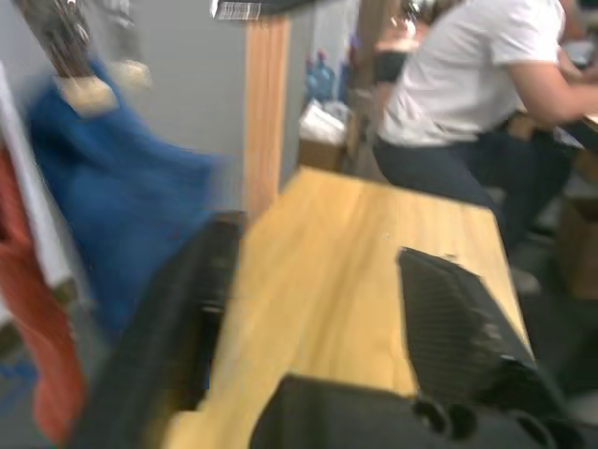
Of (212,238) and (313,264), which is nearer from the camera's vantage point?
(212,238)

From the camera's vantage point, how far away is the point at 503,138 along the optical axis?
3.019 ft

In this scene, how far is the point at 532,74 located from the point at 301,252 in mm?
699

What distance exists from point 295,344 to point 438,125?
785mm

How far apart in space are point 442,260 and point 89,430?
7.5 centimetres

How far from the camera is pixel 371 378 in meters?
0.283

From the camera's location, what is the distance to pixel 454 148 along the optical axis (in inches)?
36.50

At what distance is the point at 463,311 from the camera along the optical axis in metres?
0.072

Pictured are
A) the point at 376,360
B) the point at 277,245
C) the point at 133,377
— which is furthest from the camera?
the point at 277,245

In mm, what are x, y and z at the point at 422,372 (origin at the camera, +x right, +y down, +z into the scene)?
(27, 31, 78)

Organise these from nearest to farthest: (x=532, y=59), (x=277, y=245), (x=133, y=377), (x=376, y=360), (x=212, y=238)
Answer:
1. (x=133, y=377)
2. (x=212, y=238)
3. (x=376, y=360)
4. (x=277, y=245)
5. (x=532, y=59)

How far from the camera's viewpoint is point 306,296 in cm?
36.0

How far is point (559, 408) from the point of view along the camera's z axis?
0.190 ft

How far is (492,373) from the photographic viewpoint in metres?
0.065

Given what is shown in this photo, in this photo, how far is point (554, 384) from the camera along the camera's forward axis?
0.062 m

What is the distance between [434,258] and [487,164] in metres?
0.988

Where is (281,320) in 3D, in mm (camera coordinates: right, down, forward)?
(-14, 86, 335)

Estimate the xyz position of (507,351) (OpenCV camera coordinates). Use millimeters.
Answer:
(37, 22, 64)

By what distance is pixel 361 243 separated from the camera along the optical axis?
1.397ft

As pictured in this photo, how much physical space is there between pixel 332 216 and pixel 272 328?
0.193 metres

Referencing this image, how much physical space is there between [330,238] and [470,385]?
0.372 m

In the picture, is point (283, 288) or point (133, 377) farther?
point (283, 288)

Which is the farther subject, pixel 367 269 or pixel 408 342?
pixel 367 269
